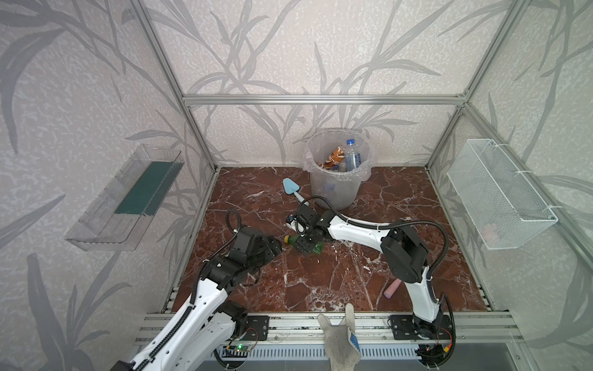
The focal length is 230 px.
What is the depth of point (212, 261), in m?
0.540
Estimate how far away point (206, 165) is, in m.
1.236
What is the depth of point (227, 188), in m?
1.147
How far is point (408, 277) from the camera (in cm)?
52.8
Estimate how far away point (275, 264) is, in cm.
89.6
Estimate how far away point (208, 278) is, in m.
0.513
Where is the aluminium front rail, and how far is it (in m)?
(369, 325), 0.766 m
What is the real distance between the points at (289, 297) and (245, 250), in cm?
35.1
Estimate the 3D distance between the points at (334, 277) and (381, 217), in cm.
35.1
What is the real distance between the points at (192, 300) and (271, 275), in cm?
41.8
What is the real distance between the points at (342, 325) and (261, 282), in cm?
32.0
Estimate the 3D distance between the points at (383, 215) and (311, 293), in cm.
47.4
